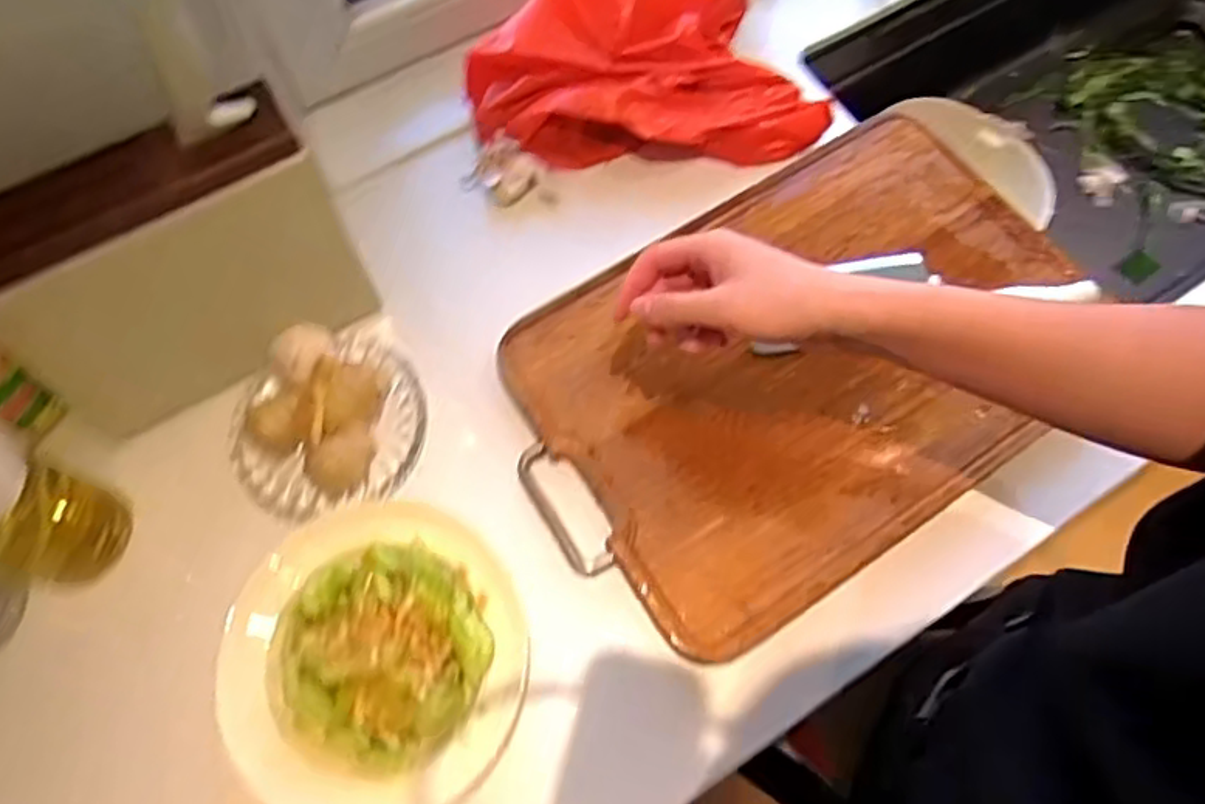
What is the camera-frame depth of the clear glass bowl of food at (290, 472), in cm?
67.4
